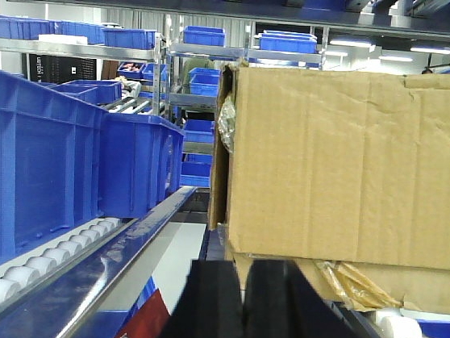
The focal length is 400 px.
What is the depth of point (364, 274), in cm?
32.6
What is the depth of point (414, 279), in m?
0.323
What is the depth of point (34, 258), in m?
0.388
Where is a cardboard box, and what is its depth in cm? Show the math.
Location: (364, 160)
Edges: (353, 308), (359, 71)
Size in the image = √((359 − 353)² + (308 − 71)²) = 237 px
True size ≈ 18.9 cm
Depth = focal length × true size ÷ size in the image = 400 × 18.9 ÷ 237 = 31.9 cm
